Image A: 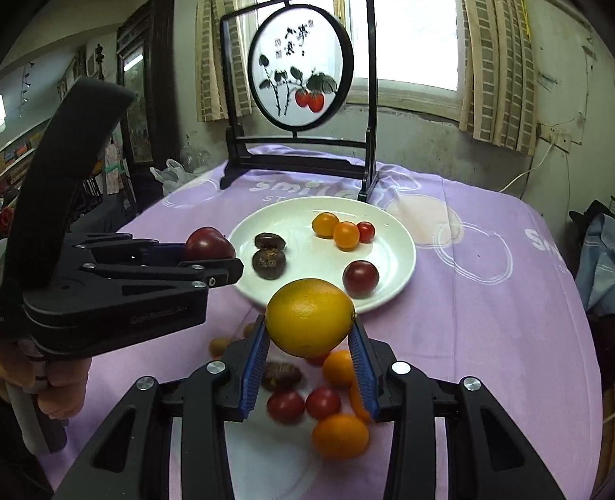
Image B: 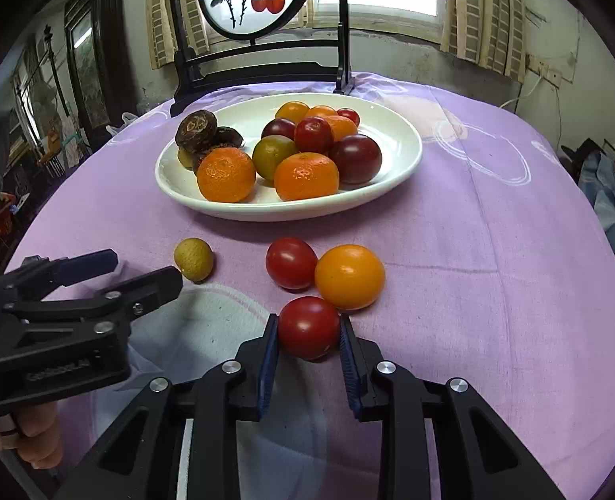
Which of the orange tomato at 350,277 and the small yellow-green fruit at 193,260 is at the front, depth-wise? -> the orange tomato
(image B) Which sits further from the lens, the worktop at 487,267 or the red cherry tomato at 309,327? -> the worktop
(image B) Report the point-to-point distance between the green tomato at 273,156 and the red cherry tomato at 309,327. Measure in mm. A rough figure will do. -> roughly 124 mm
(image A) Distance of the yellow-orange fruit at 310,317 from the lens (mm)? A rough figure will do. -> roughly 100 mm
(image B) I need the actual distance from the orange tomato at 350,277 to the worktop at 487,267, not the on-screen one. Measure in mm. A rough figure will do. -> roughly 113 mm
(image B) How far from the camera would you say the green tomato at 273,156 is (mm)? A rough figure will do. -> roughly 169 mm
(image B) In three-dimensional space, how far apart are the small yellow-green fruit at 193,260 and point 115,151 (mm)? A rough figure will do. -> roughly 376 mm
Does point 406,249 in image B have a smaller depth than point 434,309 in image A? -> yes
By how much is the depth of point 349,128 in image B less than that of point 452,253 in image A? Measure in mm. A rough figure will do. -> 135 mm
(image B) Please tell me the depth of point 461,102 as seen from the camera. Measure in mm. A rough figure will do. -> roughly 339 mm
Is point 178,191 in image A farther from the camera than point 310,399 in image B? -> yes
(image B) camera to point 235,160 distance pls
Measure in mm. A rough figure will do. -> roughly 160 mm
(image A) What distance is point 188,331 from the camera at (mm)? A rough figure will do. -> roughly 253 mm
